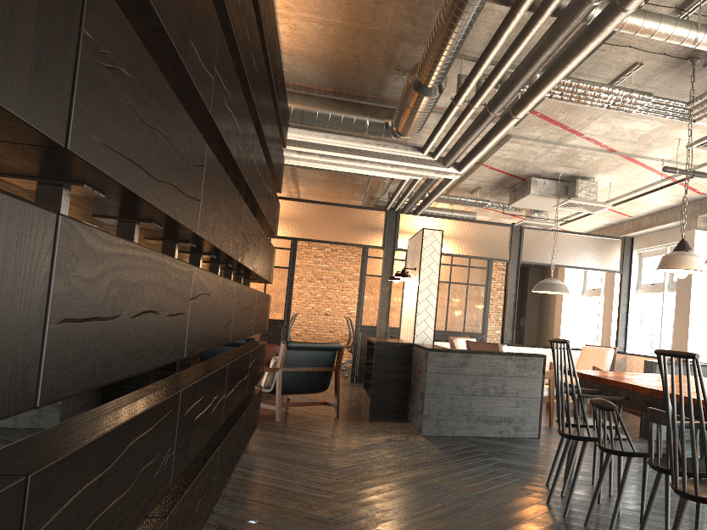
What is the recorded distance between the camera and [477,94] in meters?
5.12

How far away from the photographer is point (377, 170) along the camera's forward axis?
811cm

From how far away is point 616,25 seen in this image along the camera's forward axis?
3536mm

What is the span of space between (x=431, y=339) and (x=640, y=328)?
5.65 meters

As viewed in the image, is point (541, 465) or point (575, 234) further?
point (575, 234)

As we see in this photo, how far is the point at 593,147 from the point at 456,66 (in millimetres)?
2472

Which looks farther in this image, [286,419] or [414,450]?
[286,419]

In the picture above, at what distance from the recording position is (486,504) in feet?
13.7

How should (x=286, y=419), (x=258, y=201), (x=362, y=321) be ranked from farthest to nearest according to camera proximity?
(x=362, y=321) → (x=286, y=419) → (x=258, y=201)

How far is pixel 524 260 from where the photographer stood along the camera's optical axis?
11.1 metres

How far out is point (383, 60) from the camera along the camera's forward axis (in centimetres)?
578

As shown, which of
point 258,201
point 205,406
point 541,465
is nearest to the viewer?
point 205,406

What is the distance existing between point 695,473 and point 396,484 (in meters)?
2.49

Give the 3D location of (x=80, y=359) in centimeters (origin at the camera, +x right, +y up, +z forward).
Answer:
(-44, -16, 139)

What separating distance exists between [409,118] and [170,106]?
4.34 m

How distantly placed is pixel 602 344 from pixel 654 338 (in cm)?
126

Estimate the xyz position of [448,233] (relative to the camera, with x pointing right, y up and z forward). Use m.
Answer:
(1.45, 0.49, 11.08)

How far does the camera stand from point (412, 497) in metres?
4.35

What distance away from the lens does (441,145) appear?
673 cm

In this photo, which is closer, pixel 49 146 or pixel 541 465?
pixel 49 146

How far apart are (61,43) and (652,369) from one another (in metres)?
6.80

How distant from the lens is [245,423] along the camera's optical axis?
4929mm

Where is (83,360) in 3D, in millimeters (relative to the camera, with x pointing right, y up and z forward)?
(-445, -168, 1400)
